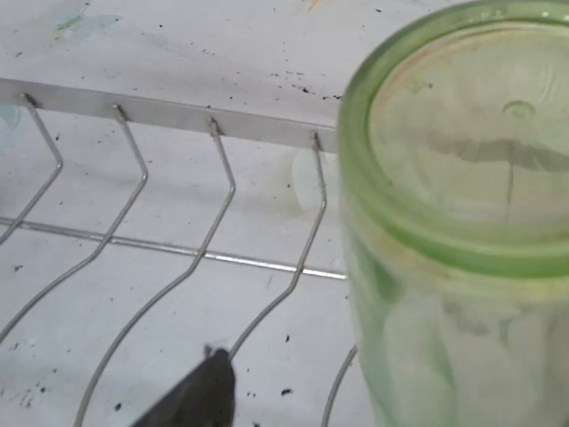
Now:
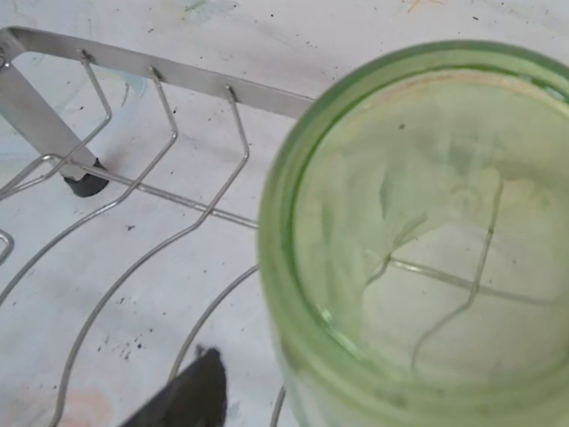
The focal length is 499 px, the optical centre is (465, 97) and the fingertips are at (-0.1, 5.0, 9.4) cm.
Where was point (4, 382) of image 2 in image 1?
out of view
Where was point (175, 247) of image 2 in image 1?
[74, 280]
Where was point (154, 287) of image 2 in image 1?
[53, 325]
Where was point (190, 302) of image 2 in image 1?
[98, 333]
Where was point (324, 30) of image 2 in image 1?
[221, 37]
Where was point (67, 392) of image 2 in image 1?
out of view
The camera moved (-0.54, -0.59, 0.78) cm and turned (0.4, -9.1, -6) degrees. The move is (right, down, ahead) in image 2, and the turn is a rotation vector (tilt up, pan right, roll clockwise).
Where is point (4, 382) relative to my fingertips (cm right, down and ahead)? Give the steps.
In image 1: out of view, so can't triangulate
Depth by eye ≈ 19.1 cm
Right of the camera ≈ -17.7 cm
Down from the camera ≈ 10.1 cm
From the fingertips = (right, down, depth) − fingertips = (-17.7, 10.1, 19.1) − (-0.1, 5.0, 9.4) = (-17.6, 5.1, 9.7) cm
Between the fingers? no
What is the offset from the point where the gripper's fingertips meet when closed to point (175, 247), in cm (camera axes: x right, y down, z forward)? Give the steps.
In image 1: (74, 280)
Lens distortion: small, but non-square pixels can throw off triangulation
Depth by eye ≈ 22.5 cm
Right of the camera ≈ -13.0 cm
Down from the camera ≈ 6.3 cm
From the fingertips = (right, down, depth) − fingertips = (-13.0, 6.3, 22.5) − (-0.1, 5.0, 9.4) = (-12.9, 1.3, 13.1) cm
Between the fingers? no
